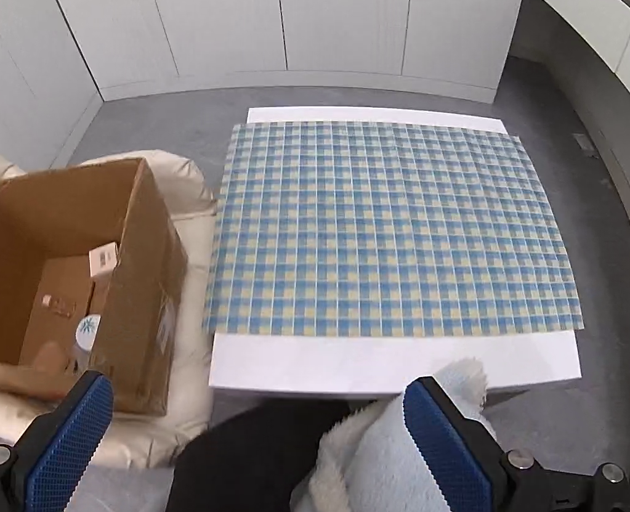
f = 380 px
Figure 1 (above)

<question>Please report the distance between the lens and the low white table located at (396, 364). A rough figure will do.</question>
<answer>474 millimeters.</answer>
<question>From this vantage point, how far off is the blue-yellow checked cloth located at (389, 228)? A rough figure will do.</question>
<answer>581 millimeters.</answer>
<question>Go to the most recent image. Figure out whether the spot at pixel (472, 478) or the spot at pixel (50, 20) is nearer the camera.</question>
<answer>The spot at pixel (472, 478).</answer>
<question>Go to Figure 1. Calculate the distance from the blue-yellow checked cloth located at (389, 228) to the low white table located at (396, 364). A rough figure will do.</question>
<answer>210 millimeters.</answer>
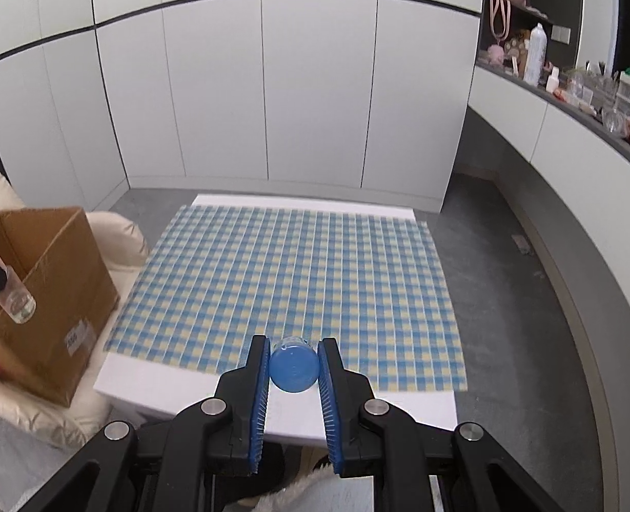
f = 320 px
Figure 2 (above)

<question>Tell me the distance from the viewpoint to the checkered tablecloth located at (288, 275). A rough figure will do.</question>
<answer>575 millimeters.</answer>
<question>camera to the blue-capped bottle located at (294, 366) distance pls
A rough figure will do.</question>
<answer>107 millimeters.</answer>
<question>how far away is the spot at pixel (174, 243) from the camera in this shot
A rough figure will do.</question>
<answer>628 millimeters.</answer>
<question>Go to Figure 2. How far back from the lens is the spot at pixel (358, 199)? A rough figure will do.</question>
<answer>1607 millimeters.</answer>
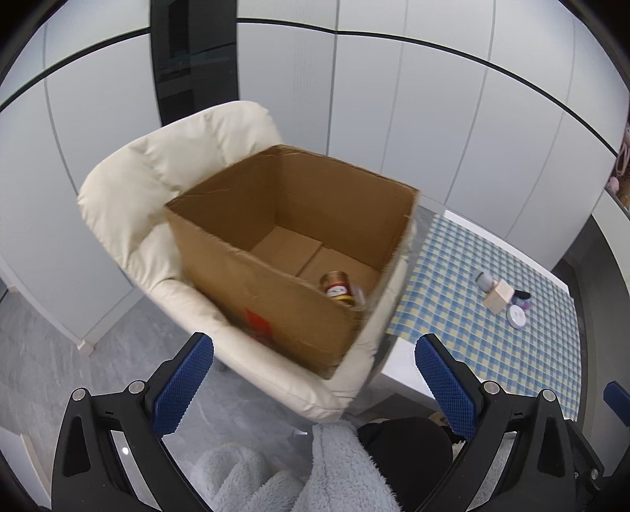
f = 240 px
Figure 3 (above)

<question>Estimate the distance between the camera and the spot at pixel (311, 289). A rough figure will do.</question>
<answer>214 millimeters.</answer>
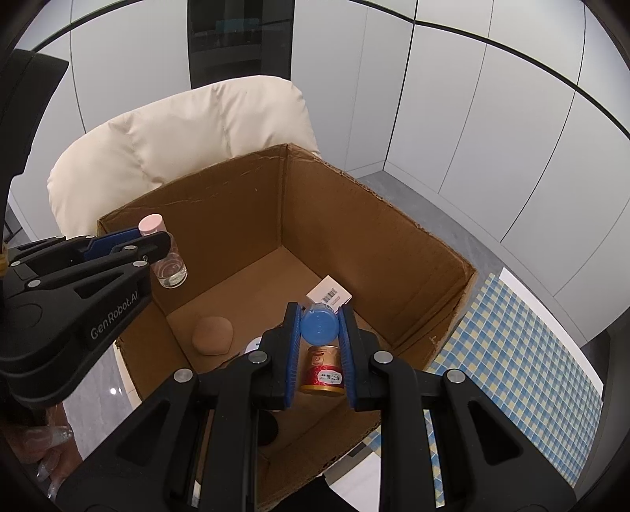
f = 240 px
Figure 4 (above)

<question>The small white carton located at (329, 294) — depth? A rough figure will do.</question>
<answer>359 millimeters.</answer>
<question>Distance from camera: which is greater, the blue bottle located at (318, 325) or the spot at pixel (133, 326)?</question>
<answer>The spot at pixel (133, 326).</answer>
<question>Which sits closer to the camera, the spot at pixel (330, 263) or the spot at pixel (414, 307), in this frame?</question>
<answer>The spot at pixel (414, 307).</answer>
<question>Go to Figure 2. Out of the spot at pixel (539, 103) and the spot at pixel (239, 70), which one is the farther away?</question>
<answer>The spot at pixel (239, 70).</answer>
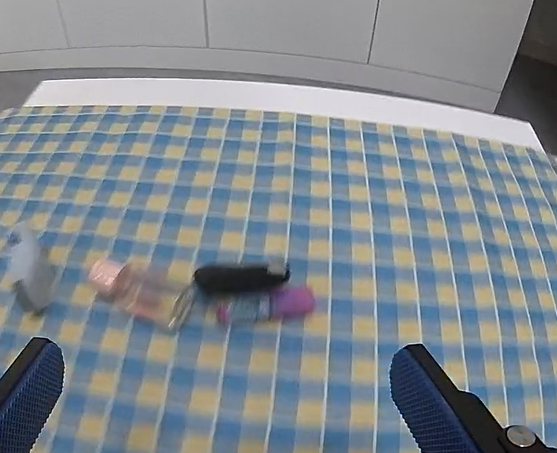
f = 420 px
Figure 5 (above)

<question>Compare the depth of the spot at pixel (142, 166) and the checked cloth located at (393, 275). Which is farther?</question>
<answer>The spot at pixel (142, 166).</answer>
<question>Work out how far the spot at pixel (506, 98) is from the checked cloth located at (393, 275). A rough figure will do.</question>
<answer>1323 millimeters.</answer>
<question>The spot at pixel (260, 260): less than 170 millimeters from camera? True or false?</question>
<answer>False.</answer>
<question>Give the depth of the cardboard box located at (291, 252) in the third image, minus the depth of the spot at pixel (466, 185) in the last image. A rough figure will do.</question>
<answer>208 millimeters.</answer>
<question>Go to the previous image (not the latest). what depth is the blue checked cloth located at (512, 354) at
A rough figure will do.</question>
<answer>300 millimeters.</answer>
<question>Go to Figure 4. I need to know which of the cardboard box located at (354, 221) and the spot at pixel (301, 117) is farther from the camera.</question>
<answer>The spot at pixel (301, 117).</answer>
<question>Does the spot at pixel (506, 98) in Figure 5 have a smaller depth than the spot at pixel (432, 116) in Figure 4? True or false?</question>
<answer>False.</answer>
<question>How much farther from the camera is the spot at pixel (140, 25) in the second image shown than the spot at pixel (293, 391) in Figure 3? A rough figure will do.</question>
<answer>780 millimeters.</answer>
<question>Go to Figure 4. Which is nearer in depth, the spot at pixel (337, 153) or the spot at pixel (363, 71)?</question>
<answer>The spot at pixel (363, 71).</answer>
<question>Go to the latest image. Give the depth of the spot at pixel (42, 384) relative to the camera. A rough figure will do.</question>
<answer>89 millimeters.</answer>
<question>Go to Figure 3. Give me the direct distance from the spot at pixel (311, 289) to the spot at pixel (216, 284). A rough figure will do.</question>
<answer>184 millimeters.</answer>
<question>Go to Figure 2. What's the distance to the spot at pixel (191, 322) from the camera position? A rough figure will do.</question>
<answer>485 millimeters.</answer>
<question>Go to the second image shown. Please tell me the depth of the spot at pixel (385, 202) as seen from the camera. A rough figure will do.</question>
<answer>1602 millimeters.</answer>
